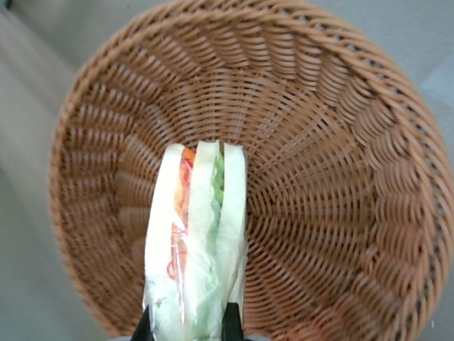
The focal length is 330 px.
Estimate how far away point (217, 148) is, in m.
0.192
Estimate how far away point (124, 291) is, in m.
0.302
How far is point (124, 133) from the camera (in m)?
0.289
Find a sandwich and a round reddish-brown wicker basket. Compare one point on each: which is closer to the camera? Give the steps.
Sandwich: pixel (194, 237), depth ~ 15.5 cm
Round reddish-brown wicker basket: pixel (346, 160), depth ~ 23.3 cm
Compare the depths: 15.5 < 23.3
Closer to the camera: sandwich
